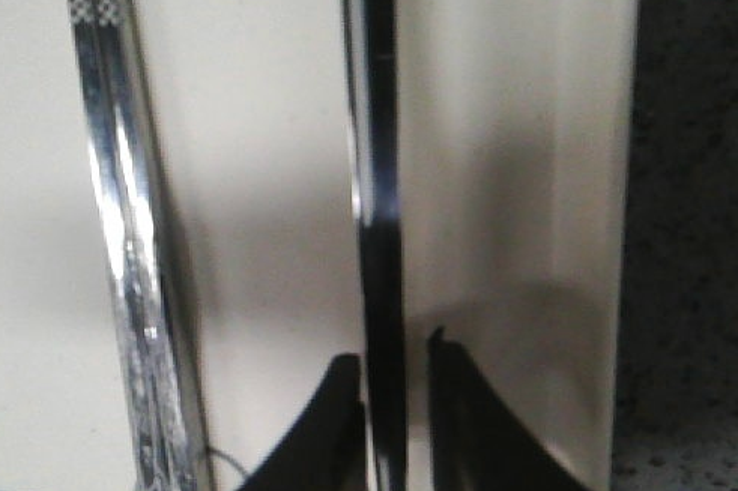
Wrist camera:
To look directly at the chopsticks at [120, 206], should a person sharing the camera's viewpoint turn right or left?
left

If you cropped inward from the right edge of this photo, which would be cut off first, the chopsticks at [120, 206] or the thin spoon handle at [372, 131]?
the thin spoon handle

